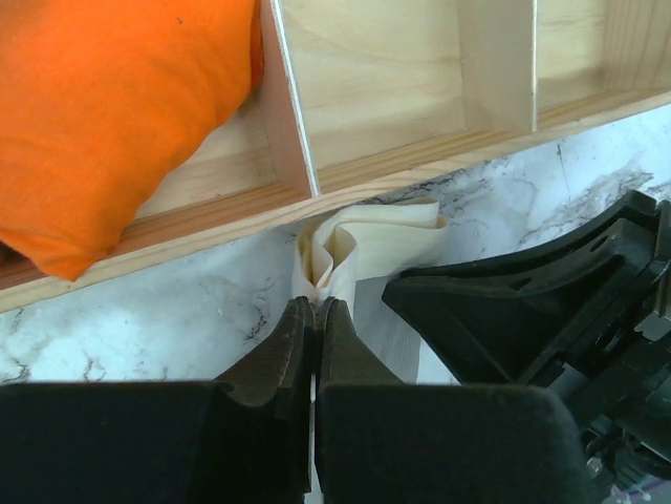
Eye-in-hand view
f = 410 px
**For the log: distance between the surface at x=80, y=370 and the surface at x=325, y=37, in millimeters?**
182

**For the log: distance between the surface at x=171, y=321 and the surface at x=368, y=249, in millimeters?**
101

**For the log: distance between the surface at x=485, y=215 and the surface at x=278, y=109, in millimeters?**
155

**depth of the surface at x=278, y=109
(in millimeters)**
151

**What depth does the camera see the surface at x=368, y=249 at, in millimeters?**
208

**For this image, determine the depth of the surface at x=485, y=215. (in millimeters)**
253

**Tell me how far into the scene the surface at x=325, y=37 sits, measured from the camera. (in millimeters)**
177

